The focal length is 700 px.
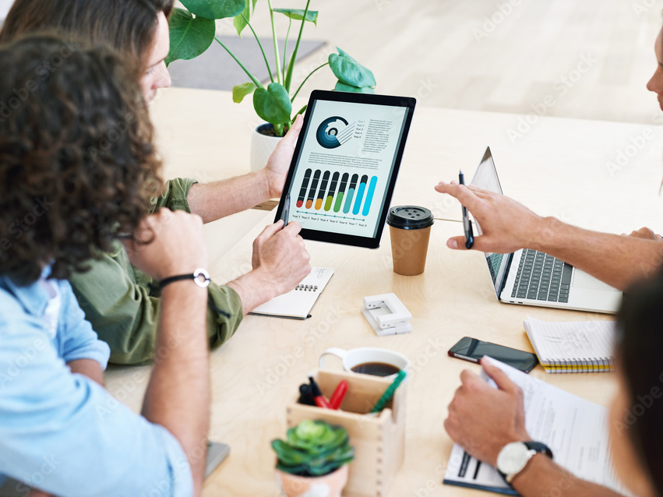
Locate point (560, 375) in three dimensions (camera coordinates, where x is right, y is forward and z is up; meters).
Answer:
(0.38, 1.15, -0.21)

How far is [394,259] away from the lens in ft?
4.92

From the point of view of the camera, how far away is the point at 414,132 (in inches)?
97.1

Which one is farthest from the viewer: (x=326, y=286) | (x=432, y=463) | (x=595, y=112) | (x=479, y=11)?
(x=479, y=11)

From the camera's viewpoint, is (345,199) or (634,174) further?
(634,174)

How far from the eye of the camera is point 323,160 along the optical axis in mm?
1538

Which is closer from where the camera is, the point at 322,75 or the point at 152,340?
the point at 152,340

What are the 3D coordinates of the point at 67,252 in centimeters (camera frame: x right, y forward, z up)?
(-30, 81, 0)

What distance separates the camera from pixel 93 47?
85 centimetres

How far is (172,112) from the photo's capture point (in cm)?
273

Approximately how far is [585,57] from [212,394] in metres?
5.34

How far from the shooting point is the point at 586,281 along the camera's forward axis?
143cm

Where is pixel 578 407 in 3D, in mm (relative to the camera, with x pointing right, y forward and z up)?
(370, 1039, -239)

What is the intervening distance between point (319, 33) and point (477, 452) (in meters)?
5.71

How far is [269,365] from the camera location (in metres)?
1.19

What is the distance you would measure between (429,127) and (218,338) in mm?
1527

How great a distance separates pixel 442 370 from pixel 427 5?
6956 millimetres

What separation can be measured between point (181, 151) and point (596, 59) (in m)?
4.23

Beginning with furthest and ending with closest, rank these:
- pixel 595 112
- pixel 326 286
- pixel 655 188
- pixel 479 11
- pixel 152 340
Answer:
pixel 479 11 → pixel 595 112 → pixel 655 188 → pixel 326 286 → pixel 152 340

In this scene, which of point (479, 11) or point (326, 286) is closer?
point (326, 286)

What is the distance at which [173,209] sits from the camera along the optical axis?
1.77m

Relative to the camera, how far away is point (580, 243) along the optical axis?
1304 mm

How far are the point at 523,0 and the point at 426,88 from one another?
3559 mm
